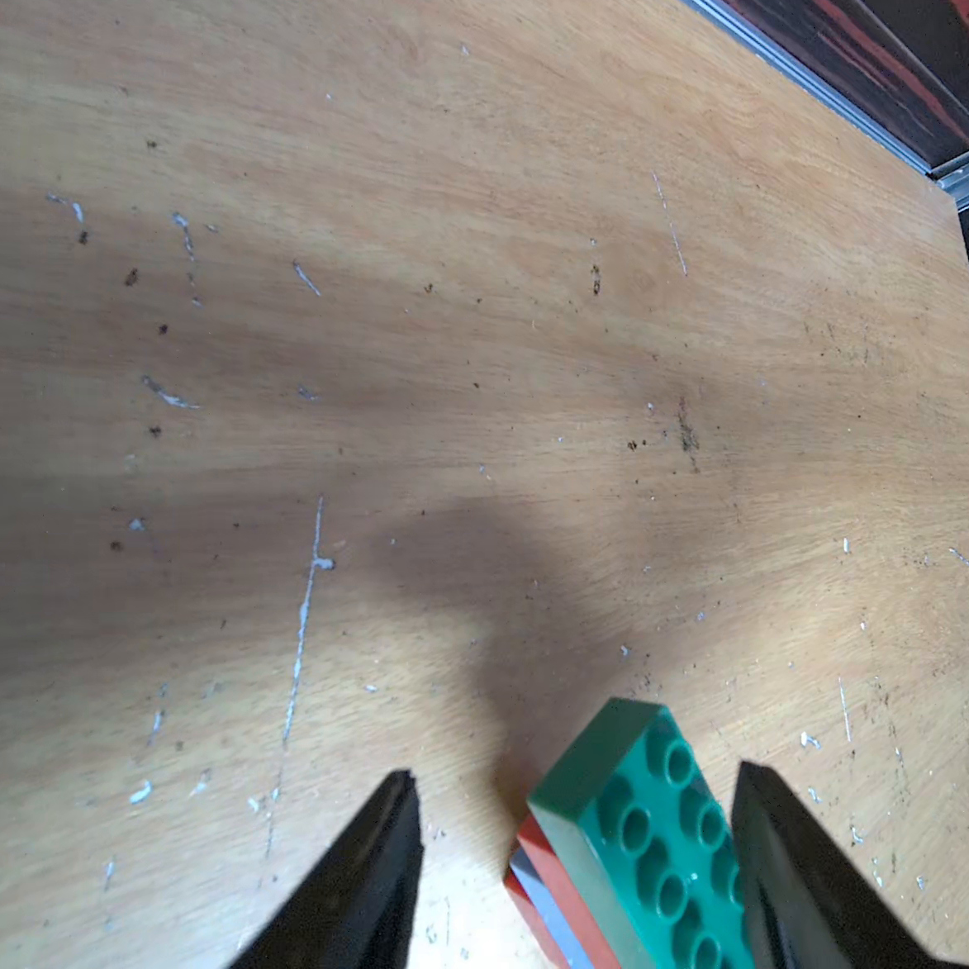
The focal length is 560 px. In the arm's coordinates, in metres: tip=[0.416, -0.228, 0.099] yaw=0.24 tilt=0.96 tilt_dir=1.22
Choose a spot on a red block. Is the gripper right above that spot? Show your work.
Red block: pixel (575, 922)
Spot straight below the gripper: (383, 735)
Gap right in the image ≈ 0.041 m
Gap up in the image ≈ -0.041 m
Image right, in the arm's axes = (cos(yaw), sin(yaw)) = (cos(0.24), sin(0.24)) = (0.971, 0.238)
Image up, in the arm's axes = (-sin(yaw), cos(yaw)) = (-0.238, 0.971)
Move = gap right · image right + gap up · image up = 0.041 · (0.971, 0.238) + (-0.041) · (-0.238, 0.971) = (0.050, -0.030) m
Target = tip + move = (0.416, -0.228) + (0.050, -0.030) = (0.466, -0.258) m
Distance to move = √(0.050² + (-0.030)²) = 0.058 m
Lined up (within 0.02 m)? 0.058 ≥ 0.02, so no
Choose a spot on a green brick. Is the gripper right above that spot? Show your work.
Green brick: pixel (629, 815)
Spot straight below the gripper: (383, 735)
Gap right in the image ≈ 0.031 m
Gap up in the image ≈ -0.011 m
Image right, in the arm's axes = (cos(yaw), sin(yaw)) = (cos(0.24), sin(0.24)) = (0.971, 0.238)
Image up, in the arm's axes = (-sin(yaw), cos(yaw)) = (-0.238, 0.971)
Move = gap right · image right + gap up · image up = 0.031 · (0.971, 0.238) + (-0.011) · (-0.238, 0.971) = (0.033, -0.003) m
Target = tip + move = (0.416, -0.228) + (0.033, -0.003) = (0.449, -0.231) m
Distance to move = √(0.033² + (-0.003)²) = 0.033 m
Lined up (within 0.02 m)? 0.033 ≥ 0.02, so no
